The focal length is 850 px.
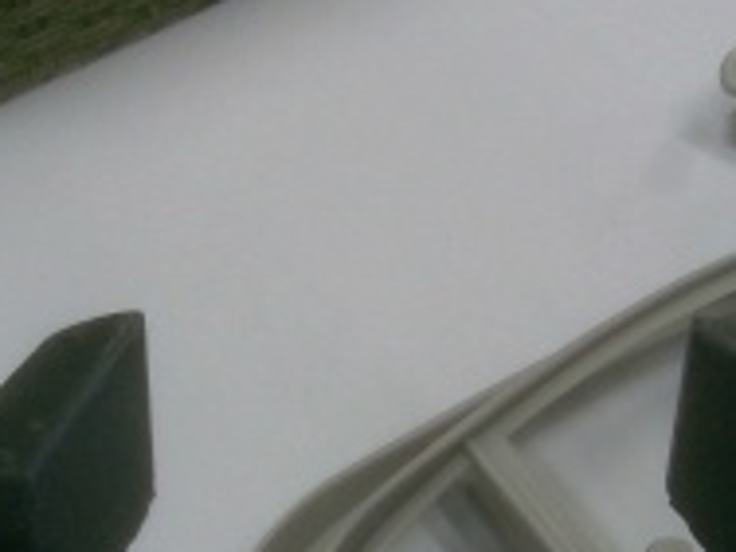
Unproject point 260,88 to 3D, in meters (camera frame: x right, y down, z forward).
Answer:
(-0.045, -0.078, 0.356)

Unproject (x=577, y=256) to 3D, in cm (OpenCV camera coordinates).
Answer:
(6.6, -0.6, 27.4)

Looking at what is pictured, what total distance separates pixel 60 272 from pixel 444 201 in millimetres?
136

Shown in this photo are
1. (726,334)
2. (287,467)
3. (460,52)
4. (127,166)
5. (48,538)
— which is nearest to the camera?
(48,538)

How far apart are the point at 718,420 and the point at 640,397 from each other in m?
0.147

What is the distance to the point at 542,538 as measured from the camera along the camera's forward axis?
0.194 meters

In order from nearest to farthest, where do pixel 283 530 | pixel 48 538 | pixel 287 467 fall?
pixel 48 538
pixel 283 530
pixel 287 467

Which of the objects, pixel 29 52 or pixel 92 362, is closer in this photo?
pixel 92 362

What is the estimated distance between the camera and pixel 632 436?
227 millimetres

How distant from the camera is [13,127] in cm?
35.5

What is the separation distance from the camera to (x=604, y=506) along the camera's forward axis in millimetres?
214

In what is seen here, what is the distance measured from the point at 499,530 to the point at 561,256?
9.9 centimetres

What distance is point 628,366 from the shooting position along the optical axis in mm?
242

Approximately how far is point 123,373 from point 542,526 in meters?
0.133

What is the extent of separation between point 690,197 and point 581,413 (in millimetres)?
97

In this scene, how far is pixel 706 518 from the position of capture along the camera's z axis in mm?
96

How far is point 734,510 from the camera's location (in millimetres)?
91

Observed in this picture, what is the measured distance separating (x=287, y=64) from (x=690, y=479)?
0.297 metres

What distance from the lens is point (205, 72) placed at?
36.9cm

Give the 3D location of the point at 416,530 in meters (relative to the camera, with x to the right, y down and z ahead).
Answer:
(0.012, 0.065, 0.215)

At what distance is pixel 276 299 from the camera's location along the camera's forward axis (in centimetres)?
27.4

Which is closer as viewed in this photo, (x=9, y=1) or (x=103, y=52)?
(x=9, y=1)

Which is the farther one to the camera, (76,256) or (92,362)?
(76,256)
